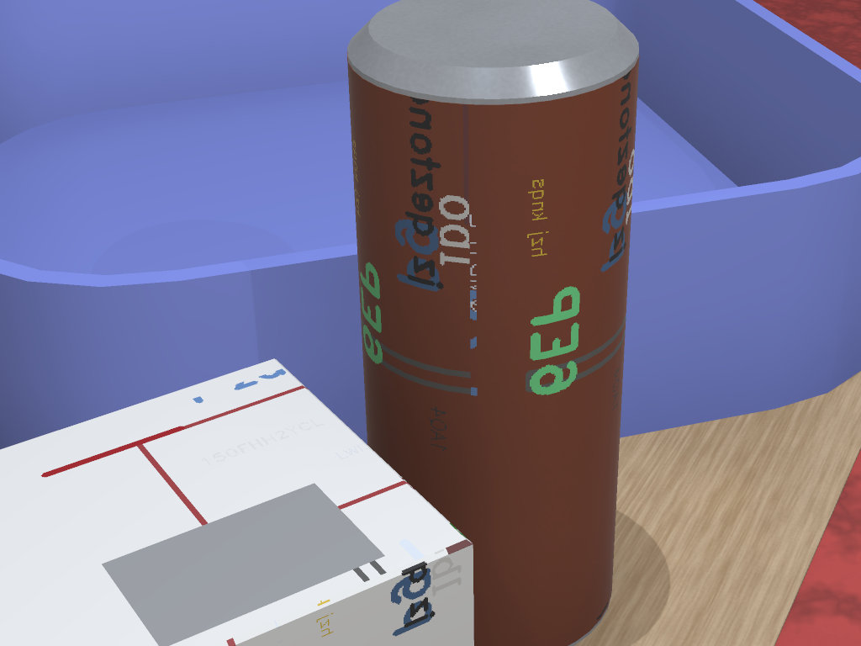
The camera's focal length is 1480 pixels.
[request] Please tell me the depth of the can at (x=500, y=286) as seen from the camera. In millimetres, please. Leave out the unit.
[reply] 264
[request] Please tell me the depth of the point at (x=761, y=118) as seen from the camera. In millimetres, please. Leave out the unit.
[reply] 488
[request] Please tell me the depth of the point at (x=124, y=644) as seen from the camera. In millimetres, please. Leave out the unit.
[reply] 215
